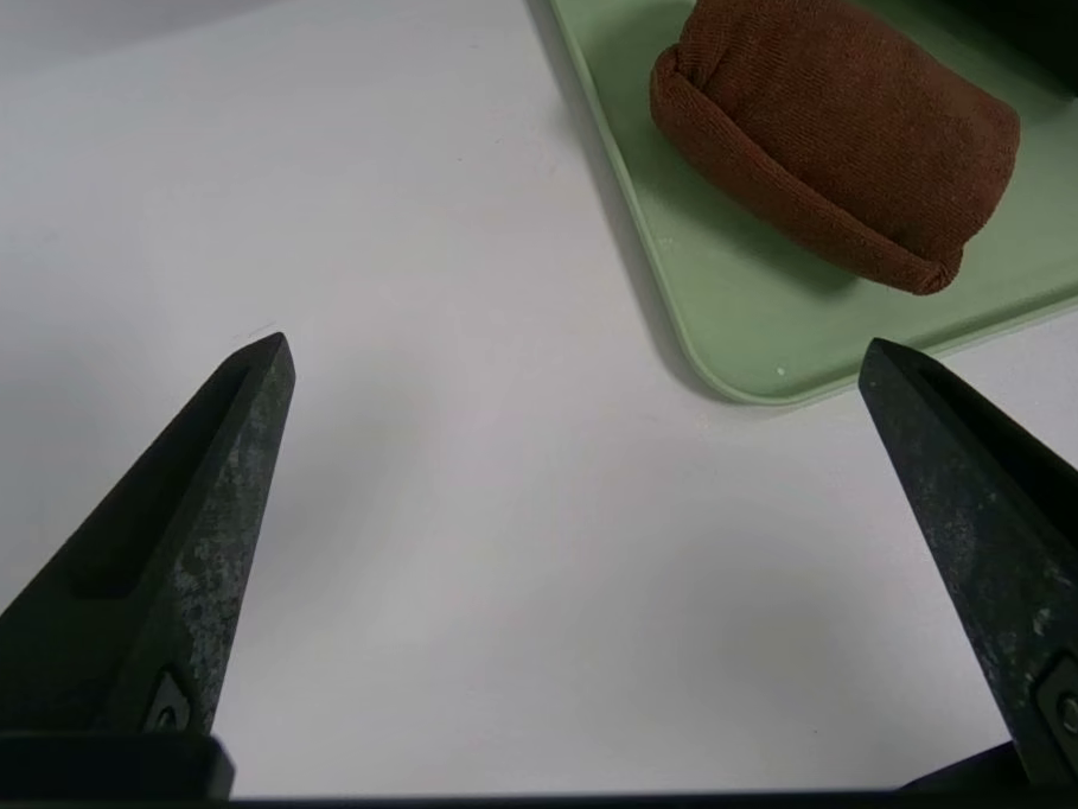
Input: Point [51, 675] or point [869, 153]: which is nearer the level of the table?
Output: Point [869, 153]
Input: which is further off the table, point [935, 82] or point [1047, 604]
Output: Point [1047, 604]
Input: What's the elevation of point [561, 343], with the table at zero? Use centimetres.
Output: Roughly 0.0 centimetres
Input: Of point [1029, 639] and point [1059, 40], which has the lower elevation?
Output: Point [1059, 40]
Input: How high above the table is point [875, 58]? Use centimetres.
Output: Roughly 6.5 centimetres
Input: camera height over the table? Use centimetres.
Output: Roughly 28.4 centimetres
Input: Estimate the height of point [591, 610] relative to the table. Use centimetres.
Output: Roughly 0.0 centimetres
